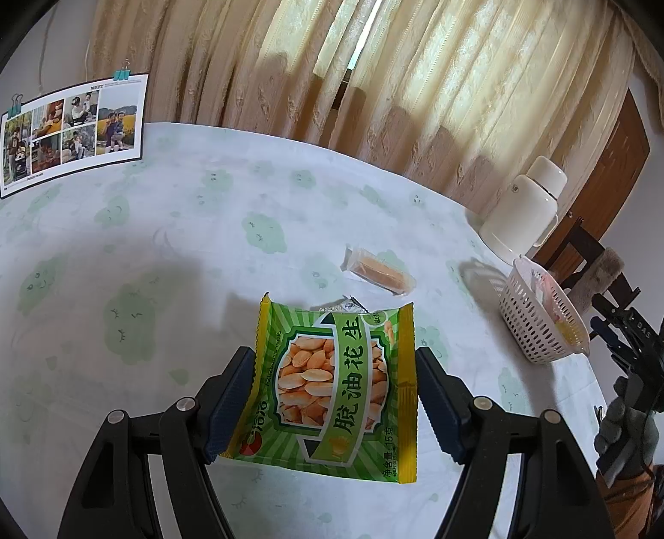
(1) Give the range difference of point (x=283, y=277) relative to point (x=240, y=430). (Unit: inches) Answer in JSON.
Solution: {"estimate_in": 5.6}
(2) Distance between point (x=512, y=344) and point (x=283, y=277) please
(Unit: inches) Answer in JSON.
Solution: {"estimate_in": 12.0}
(3) Point (x=288, y=283) or point (x=512, y=344), farther from camera? Answer in JSON.
Solution: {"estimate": "point (x=512, y=344)"}
